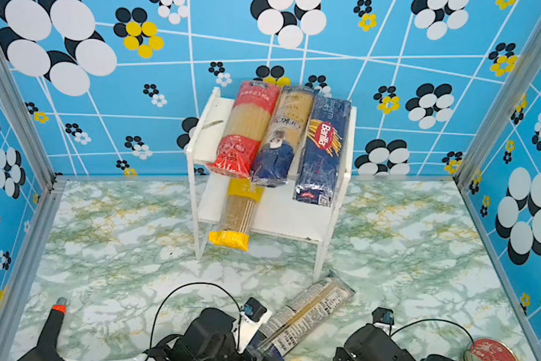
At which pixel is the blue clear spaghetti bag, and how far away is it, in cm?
(286, 126), 80.8 cm
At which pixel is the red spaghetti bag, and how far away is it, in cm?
(236, 154), 74.1 cm
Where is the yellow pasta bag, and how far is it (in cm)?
(245, 198), 92.5 cm
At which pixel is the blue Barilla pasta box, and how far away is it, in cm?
(327, 128), 78.9 cm
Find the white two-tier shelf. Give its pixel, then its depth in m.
(274, 216), 0.924 m
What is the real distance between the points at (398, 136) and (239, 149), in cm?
60.9
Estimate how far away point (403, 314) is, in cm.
96.2
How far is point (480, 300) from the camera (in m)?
0.982
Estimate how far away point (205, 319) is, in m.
0.683
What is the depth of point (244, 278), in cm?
102.5
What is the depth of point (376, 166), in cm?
124.9
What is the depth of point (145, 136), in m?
1.149
